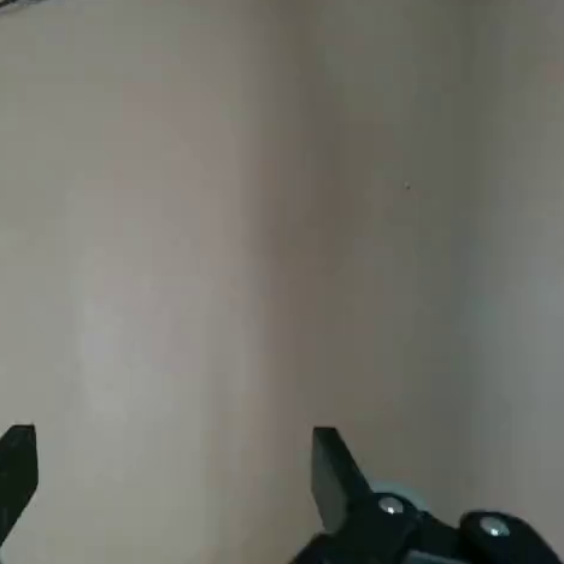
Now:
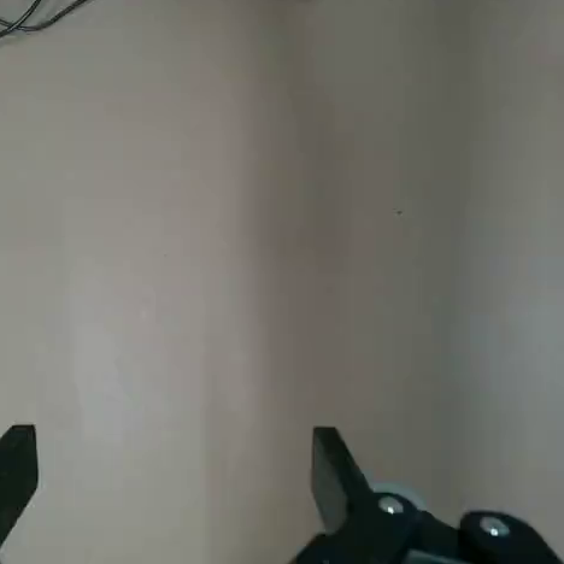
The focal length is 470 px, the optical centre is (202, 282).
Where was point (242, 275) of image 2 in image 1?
[250, 253]
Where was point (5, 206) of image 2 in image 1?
[9, 180]
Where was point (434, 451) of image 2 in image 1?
[440, 432]
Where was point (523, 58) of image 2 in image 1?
[543, 31]
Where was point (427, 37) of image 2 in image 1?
[443, 9]
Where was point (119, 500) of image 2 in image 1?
[124, 478]
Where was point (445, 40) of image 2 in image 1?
[462, 12]
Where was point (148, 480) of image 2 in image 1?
[153, 458]
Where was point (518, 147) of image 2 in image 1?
[535, 124]
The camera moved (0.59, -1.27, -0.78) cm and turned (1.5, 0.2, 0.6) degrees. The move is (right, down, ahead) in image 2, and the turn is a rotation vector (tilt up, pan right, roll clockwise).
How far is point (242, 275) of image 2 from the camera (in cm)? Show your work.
Match in image 1: (250, 253)
Lens distortion: small
Corrected for the turn = (250, 253) rotated by (-1.5, -0.2, -0.6) degrees = (248, 265)
Shift in y = 265 - 275 = -10 px
Pixels from centre = 265 - 282 = -17 px
Depth = (focal length * move down - pixels from centre * move ahead) / shift = (470 * (-1.27) - (-17) * (-0.78)) / (-10) = (-596.9 - 13.26) / (-10) = -610.16 / (-10) = 61.0 cm
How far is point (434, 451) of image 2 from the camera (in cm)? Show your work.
Match in image 1: (440, 432)
Lens distortion: small
Corrected for the turn = (440, 432) rotated by (-1.5, -0.2, -0.6) degrees = (442, 443)
Shift in x = 442 - 434 = 8 px, too small to triangulate
Depth: about 61.4 cm
